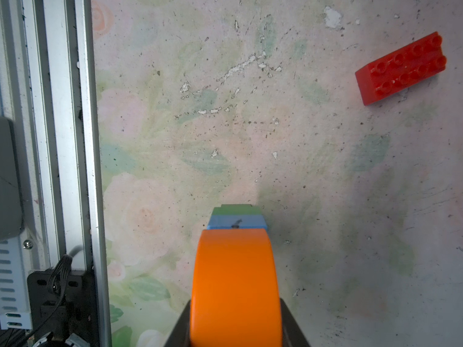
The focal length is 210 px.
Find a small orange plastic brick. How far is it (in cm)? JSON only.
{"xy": [418, 61], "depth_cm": 18.4}
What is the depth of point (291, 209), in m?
0.227
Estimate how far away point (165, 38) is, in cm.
20.1
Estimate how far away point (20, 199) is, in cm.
22.4
